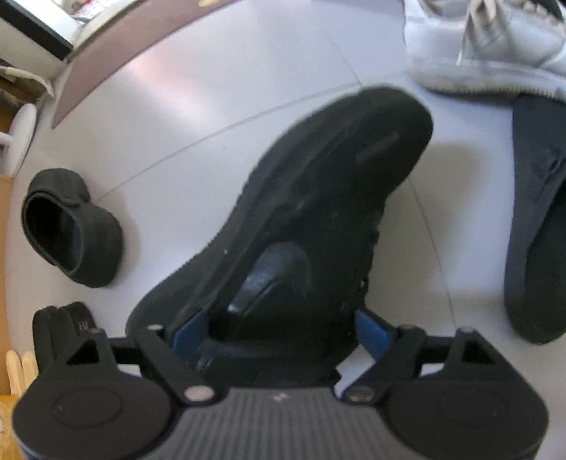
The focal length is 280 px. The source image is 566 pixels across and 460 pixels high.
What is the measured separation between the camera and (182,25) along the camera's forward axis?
382mm

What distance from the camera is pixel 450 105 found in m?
0.22

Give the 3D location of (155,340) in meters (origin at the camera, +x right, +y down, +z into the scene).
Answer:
(-0.045, 0.038, 0.083)

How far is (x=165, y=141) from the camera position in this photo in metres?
0.31

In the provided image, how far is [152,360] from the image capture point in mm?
70

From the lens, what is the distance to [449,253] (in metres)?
0.20

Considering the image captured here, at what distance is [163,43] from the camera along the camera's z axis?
0.38 metres

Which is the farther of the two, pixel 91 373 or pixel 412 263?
pixel 412 263

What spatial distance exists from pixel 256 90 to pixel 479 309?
319 mm

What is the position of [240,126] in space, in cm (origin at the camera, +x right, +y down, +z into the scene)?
(-4.6, -11.4, 28.2)

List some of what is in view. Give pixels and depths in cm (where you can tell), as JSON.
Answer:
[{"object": "smooth grey floor", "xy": [215, 109], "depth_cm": 29.8}, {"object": "white leather sneaker", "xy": [493, 42]}, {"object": "black sneaker", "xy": [312, 215]}, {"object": "rubbery black clog", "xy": [71, 227]}]

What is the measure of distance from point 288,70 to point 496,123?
23.9 centimetres

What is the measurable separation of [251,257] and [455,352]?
0.313 ft

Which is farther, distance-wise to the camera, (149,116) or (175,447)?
(149,116)

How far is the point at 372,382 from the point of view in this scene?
6.1 centimetres

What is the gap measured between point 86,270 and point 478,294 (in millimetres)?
396

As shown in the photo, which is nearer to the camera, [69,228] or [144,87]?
[69,228]

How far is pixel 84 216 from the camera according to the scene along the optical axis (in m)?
0.25
